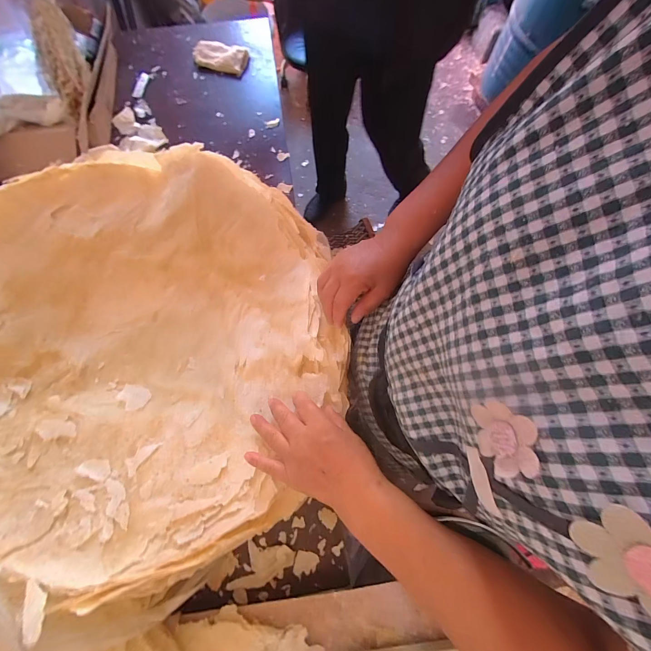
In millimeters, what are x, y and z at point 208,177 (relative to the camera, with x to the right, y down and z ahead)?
(-161, -203, 413)

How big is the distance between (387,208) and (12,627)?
160.3cm

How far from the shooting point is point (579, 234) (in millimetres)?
145

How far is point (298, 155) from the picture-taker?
1601 mm

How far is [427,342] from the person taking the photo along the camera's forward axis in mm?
242

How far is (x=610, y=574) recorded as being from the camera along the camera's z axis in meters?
0.126

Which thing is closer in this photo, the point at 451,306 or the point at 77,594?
the point at 451,306

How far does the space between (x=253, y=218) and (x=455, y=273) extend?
31.8cm

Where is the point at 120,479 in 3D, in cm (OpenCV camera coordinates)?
(-24.6, 18.5, 36.3)

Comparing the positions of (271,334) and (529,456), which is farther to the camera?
(271,334)

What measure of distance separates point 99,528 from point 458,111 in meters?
2.161

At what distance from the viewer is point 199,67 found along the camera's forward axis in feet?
2.330

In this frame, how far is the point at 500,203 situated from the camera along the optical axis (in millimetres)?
171

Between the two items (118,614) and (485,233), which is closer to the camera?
(485,233)

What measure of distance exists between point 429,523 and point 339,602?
0.236 meters

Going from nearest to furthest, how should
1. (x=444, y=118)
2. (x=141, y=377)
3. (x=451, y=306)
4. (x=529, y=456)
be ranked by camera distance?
(x=529, y=456) → (x=451, y=306) → (x=141, y=377) → (x=444, y=118)

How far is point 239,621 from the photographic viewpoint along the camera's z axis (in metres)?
0.372

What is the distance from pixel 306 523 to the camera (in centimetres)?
44.2

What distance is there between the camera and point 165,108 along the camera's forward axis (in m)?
0.666

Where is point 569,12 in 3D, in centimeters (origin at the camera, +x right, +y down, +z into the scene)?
(93.5, -120.1, 115.9)

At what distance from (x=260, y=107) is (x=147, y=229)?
430 millimetres

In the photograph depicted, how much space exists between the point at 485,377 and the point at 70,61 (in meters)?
0.834

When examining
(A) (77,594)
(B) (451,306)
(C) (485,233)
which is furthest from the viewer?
(A) (77,594)
